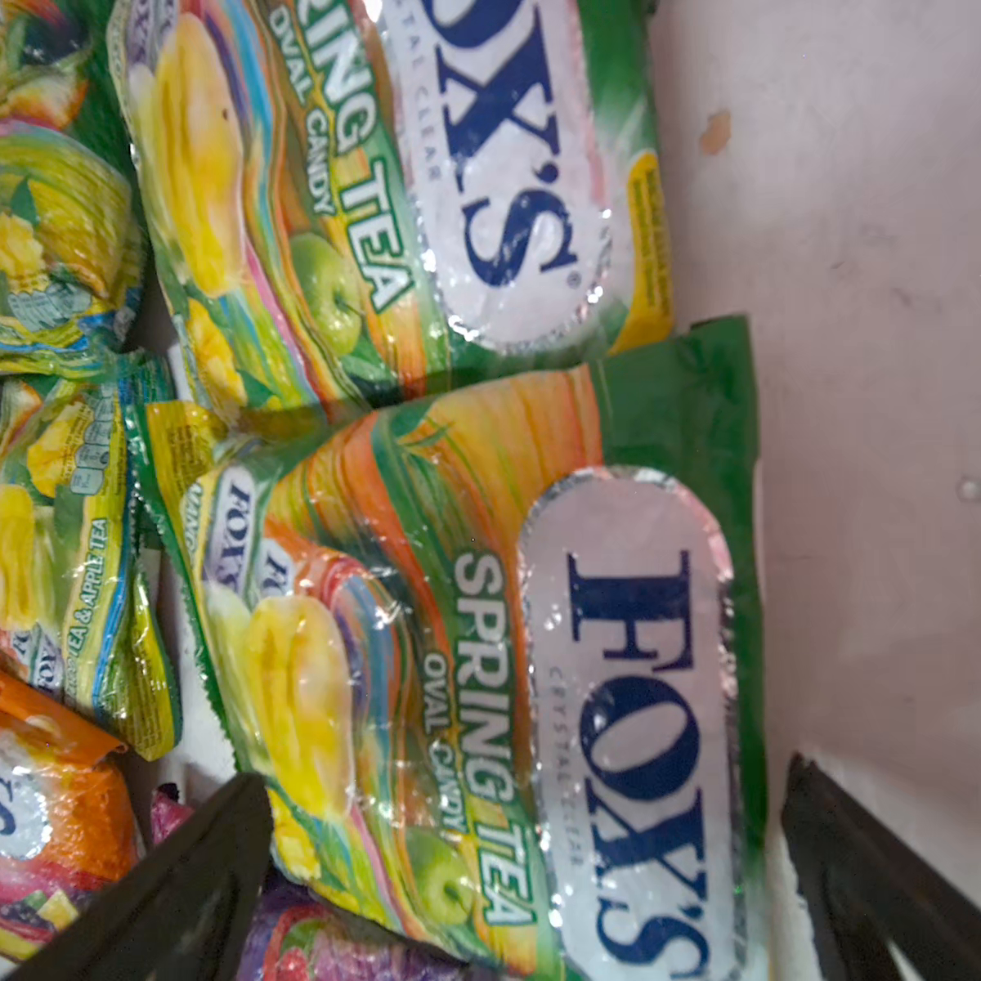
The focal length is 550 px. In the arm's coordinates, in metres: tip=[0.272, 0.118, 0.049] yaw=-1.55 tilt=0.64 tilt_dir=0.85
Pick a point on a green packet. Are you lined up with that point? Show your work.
Green packet: at (470, 577)
Where the gripper would land, going straight down: (528, 783)
Offset right in the picture ≈ -0.010 m
Offset up in the picture ≈ 0.034 m
Picture right, in the arm's axes = (cos(yaw), sin(yaw)) = (cos(-1.55), sin(-1.55)) = (0.021, -1.000)
Picture up, in the arm's axes = (-sin(yaw), cos(yaw)) = (1.000, 0.021)
Move = offset right × picture right + offset up × picture up = -0.010 × (0.021, -1.000) + 0.034 × (1.000, 0.021) = (0.034, 0.011) m
Goal = tip + move = (0.272, 0.118) + (0.034, 0.011) = (0.306, 0.129) m
Length of the move = √(0.034² + 0.011²) = 0.036 m
Lined up (within 0.02 m)? 0.036 ≥ 0.02, so no
